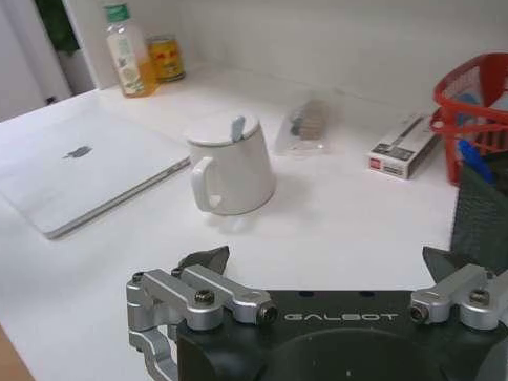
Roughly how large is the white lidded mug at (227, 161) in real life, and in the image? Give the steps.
True span ≈ 11.8 cm
Edge pixels: (214, 115), (242, 213)
Apparent span = sqrt((242 - 214)^2 + (213 - 115)^2) = 102 px
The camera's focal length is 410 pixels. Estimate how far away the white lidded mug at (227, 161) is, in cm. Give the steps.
Depth = focal length * true span / apparent span = 410 * 11.8 / 102 = 47.4 cm
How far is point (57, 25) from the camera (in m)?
2.575
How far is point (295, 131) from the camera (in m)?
0.614
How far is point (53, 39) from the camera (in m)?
2.592
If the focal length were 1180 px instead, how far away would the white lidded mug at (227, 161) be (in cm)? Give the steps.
Depth = focal length * true span / apparent span = 1180 * 11.8 / 102 = 136.5 cm
